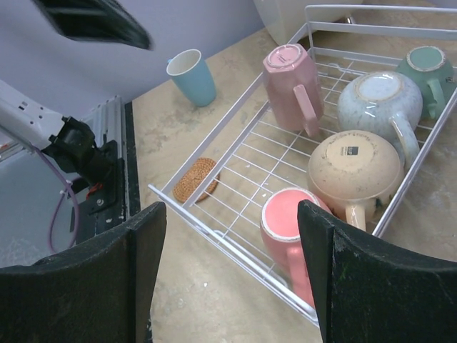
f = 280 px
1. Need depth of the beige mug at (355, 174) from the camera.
~277 millimeters
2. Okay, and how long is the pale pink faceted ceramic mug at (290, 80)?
~128 millimeters
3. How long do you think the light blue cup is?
~123 millimeters
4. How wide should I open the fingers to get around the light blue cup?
~75 millimeters
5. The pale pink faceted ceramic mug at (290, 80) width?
~75 millimeters
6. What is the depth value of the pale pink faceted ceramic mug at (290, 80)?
~381 millimeters
